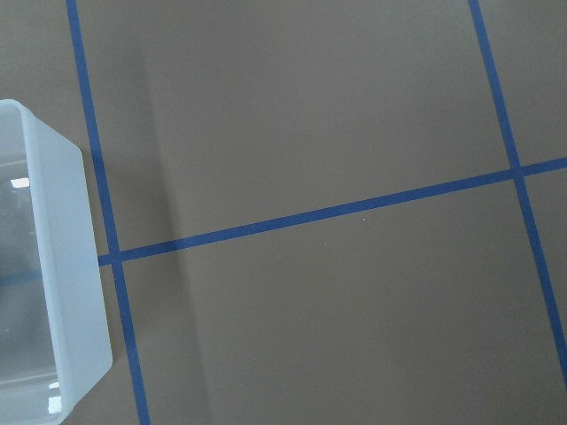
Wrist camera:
(1) Please estimate how far the surface at (x=547, y=260) lies from the surface at (x=493, y=390). Answer in centimeters.
Solution: 13.6 centimetres
(2) For the log: distance between the surface at (x=445, y=23) and the surface at (x=401, y=39)? Answer in centimeters.
Solution: 4.8 centimetres
(3) What distance separates the surface at (x=413, y=63) from the surface at (x=501, y=187)? Answer in centimeters.
Solution: 15.1 centimetres
